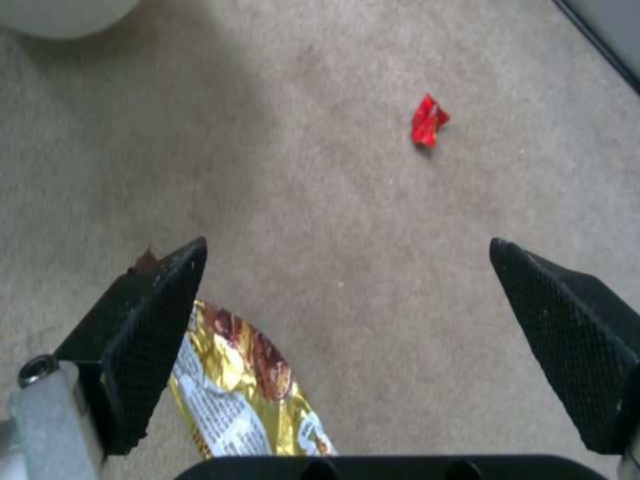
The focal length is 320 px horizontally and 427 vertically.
Find the distance between the surface at (198,341) and the surface at (47,56). No need to be exact. Answer: That's roughly 10 in.
Tell me the distance from the viewpoint to the surface at (198,341). No need to be exact. Answer: It's roughly 10 in from the lens.
Please tell me the depth of the surface at (47,56) as seen from the camera. No need to be exact. Answer: Close to 12 in.
Checking: how far is the surface at (613,390) from my camera right now? No need to be exact. Answer: 3 in, roughly.
